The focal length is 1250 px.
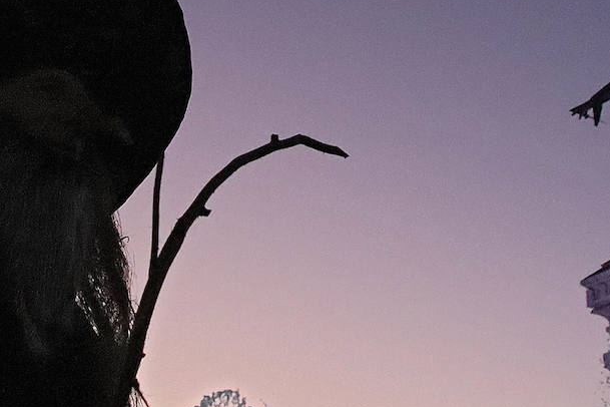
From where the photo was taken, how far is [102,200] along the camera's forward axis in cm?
196

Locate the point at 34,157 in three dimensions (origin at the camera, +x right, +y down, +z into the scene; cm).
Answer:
(-39, -7, 181)

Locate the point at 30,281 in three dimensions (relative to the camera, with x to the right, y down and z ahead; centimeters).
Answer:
(-38, 11, 174)

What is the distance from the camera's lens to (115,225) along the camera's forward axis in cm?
217

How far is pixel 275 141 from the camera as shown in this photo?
176 centimetres

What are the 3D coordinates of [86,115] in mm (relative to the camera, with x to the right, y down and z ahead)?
(-327, -131, 1858)

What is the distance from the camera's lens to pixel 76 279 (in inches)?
72.2

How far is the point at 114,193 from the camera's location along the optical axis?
2.10 m

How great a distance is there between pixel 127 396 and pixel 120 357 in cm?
31

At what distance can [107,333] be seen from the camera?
6.50ft

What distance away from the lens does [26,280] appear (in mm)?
1735

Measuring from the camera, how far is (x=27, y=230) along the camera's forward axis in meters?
1.75

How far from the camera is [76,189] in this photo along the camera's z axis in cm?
184

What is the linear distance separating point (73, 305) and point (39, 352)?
0.19 meters
